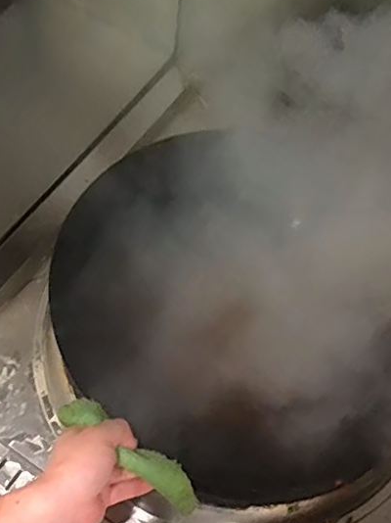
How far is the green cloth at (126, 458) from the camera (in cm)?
52.3
